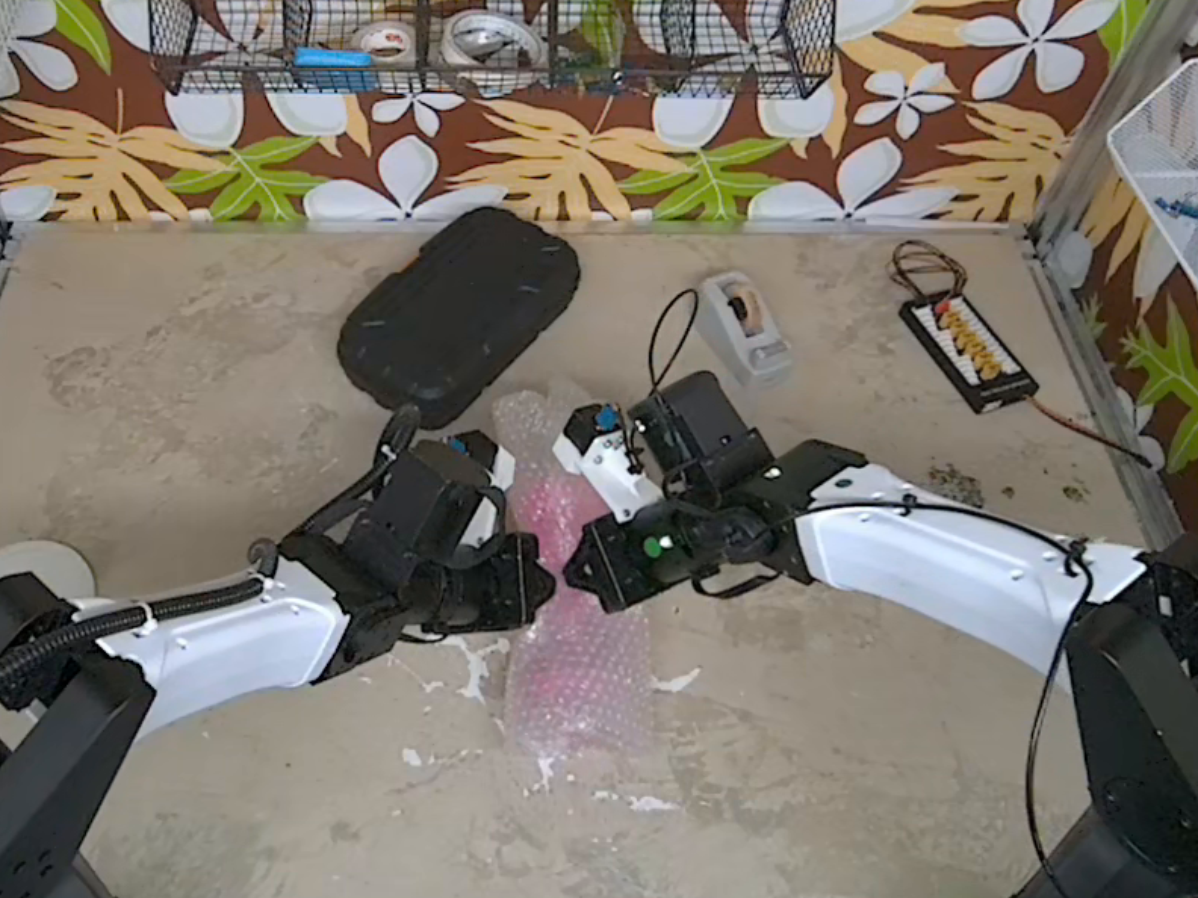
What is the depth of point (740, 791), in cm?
85.7
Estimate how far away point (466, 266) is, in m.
1.12
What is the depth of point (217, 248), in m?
1.25
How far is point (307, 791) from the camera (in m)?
0.85
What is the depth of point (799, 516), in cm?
63.8
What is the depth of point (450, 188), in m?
1.24
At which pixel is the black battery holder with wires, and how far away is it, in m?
(929, 283), 1.152 m
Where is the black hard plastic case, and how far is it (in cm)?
(434, 324), 110.4 cm
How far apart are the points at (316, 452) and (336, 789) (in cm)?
31.2
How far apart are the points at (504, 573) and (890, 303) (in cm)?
59.7
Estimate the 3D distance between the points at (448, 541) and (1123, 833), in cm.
39.4
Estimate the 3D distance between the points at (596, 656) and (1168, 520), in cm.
62.1
